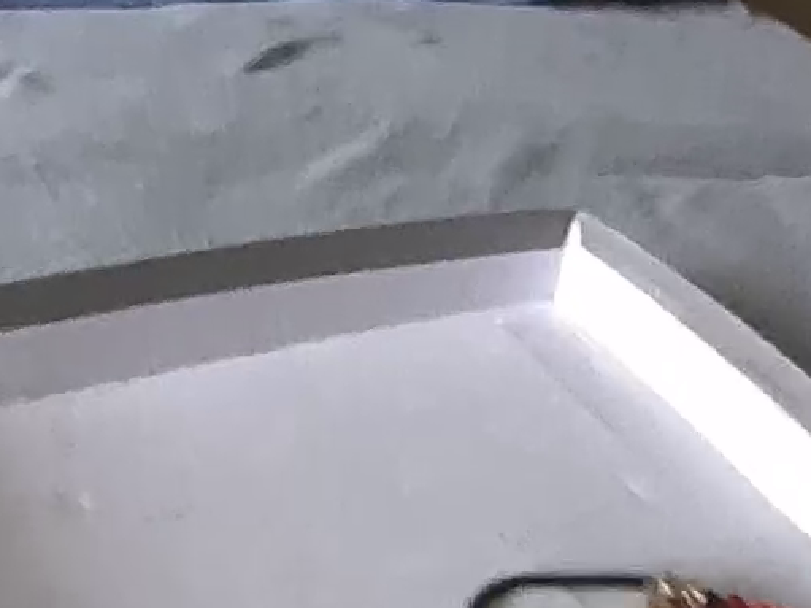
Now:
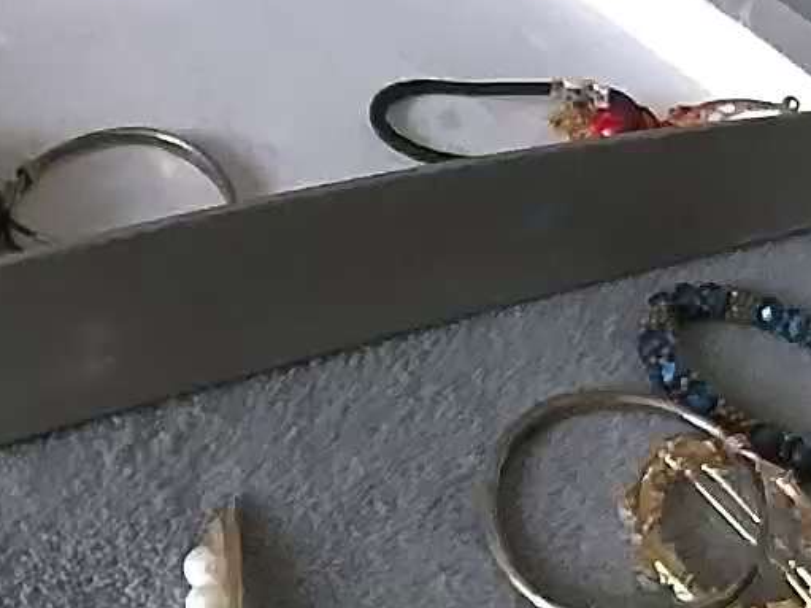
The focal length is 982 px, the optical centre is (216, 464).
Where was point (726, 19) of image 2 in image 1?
out of view
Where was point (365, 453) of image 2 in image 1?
out of view
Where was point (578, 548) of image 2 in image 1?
out of view
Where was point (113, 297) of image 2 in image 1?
out of view
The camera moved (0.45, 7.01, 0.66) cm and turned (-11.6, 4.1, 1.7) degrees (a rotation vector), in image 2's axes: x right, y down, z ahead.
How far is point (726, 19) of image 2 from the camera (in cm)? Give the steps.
In image 1: out of view, so can't triangulate
Estimated depth ≈ 22.7 cm
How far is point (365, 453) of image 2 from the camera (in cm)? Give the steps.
In image 1: out of view, so can't triangulate
Estimated depth ≈ 14.7 cm
